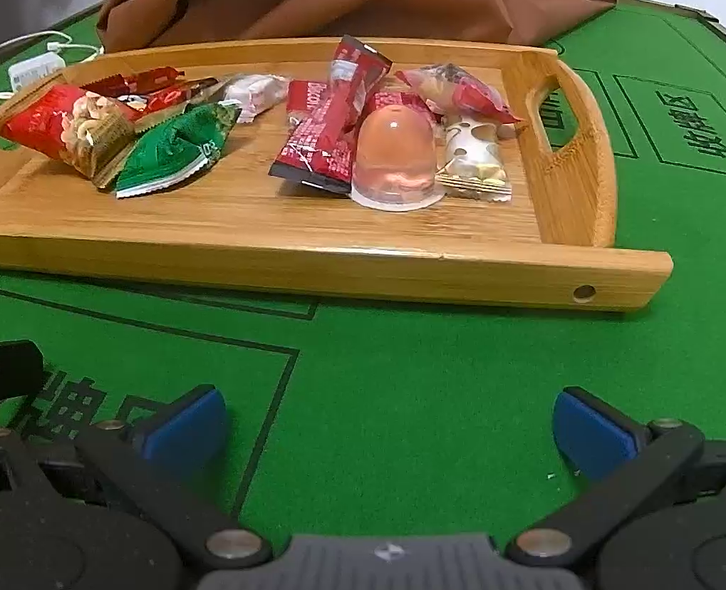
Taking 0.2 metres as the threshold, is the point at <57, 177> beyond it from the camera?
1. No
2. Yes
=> 2
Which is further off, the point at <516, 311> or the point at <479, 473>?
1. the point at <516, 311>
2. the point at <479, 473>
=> 1
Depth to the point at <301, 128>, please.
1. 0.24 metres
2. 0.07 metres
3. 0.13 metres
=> 1
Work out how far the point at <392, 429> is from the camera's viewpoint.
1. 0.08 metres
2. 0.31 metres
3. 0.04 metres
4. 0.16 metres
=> 4
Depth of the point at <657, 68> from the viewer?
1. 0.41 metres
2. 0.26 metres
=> 1
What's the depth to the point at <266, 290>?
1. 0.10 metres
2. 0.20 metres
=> 2
